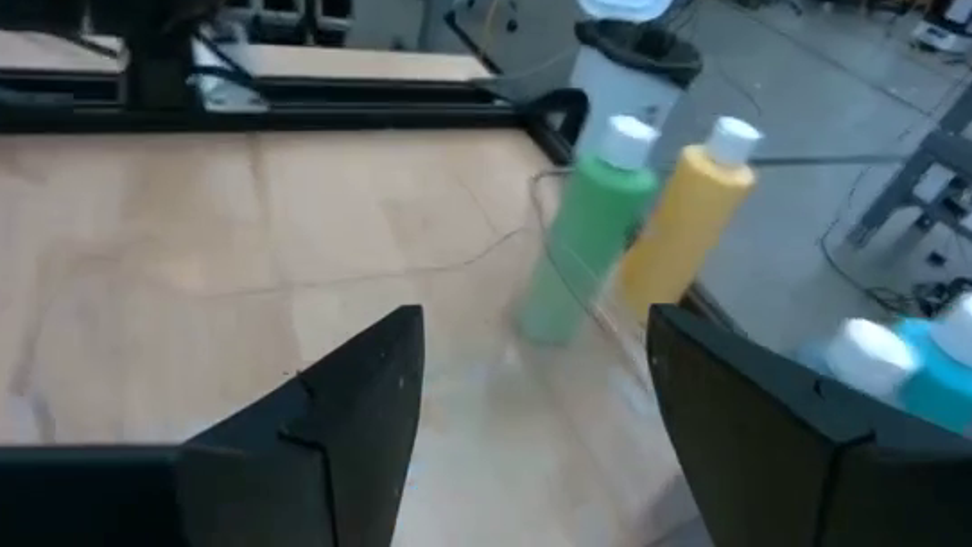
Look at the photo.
<question>If the white cap at (872, 359) should be pushed toward the green bottle at (612, 185), do the fingers go on its right or left side in the camera image?</question>
<answer>Right</answer>
<question>Nudge the white cap at (872, 359) a little rightward in the picture: are the green bottle at (612, 185) and the white cap at (872, 359) then closer together or further apart?</question>
<answer>Further apart</answer>
<question>Is nudging the yellow bottle at (712, 180) to the left in the camera frame the way to close the gap between it and the gripper?</question>
<answer>Yes</answer>
<question>Moving sideways at a steady speed, the yellow bottle at (712, 180) would exit the picture slowest by heading which way, left or right?</question>
<answer>Left</answer>
<question>If the two were slid sideways, each keeping its distance from the camera, until they overlapped in the picture, which of the yellow bottle at (712, 180) or the white cap at (872, 359) would be on top?</question>
<answer>The white cap</answer>
